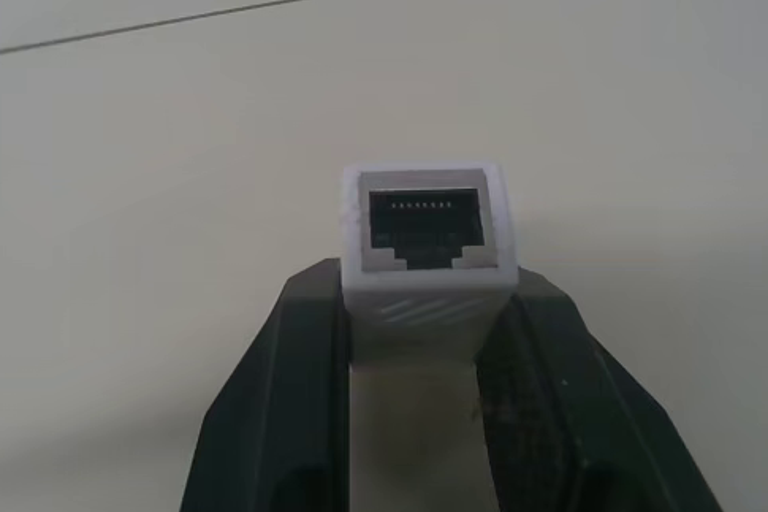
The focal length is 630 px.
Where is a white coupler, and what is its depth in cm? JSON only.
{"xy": [423, 222], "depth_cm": 7.7}
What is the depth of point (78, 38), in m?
0.17
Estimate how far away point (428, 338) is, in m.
0.09
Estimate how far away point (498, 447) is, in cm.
8.0
